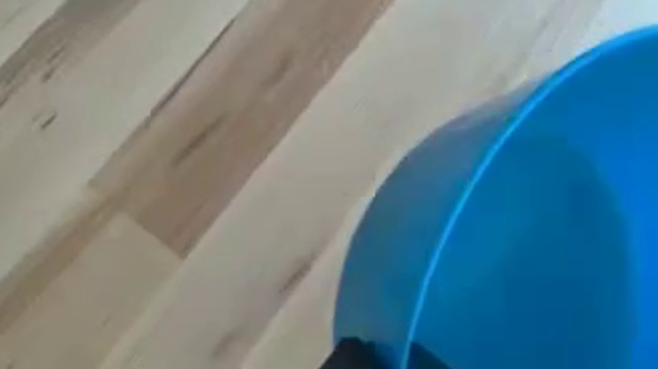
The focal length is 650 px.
The surface at column 265, row 185 appears at a camera distance of 256 millimetres.
Given the surface at column 608, row 35 and the surface at column 65, row 315, the farther one from the lens is the surface at column 608, row 35.
Of the pair the surface at column 3, row 329 and the surface at column 428, row 61, the one farther out is the surface at column 428, row 61.
